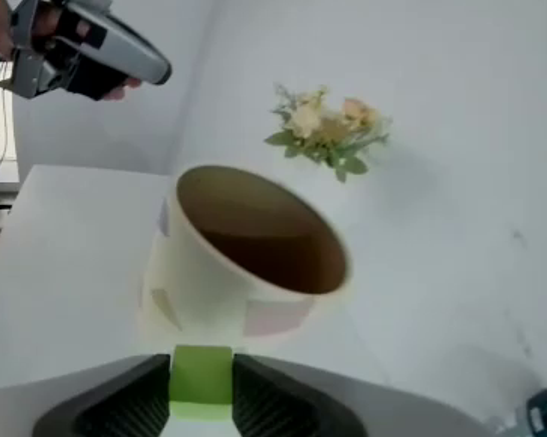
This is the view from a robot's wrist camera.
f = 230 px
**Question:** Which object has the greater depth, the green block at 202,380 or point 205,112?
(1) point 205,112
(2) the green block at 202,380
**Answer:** 1

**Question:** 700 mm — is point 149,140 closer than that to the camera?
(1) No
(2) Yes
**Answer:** 1

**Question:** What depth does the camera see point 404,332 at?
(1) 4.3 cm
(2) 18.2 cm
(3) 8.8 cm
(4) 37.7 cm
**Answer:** 4

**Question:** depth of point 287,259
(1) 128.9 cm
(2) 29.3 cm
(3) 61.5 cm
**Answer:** 2

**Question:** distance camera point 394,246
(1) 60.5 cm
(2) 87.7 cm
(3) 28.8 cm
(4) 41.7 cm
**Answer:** 4

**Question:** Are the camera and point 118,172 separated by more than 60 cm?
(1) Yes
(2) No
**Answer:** 2

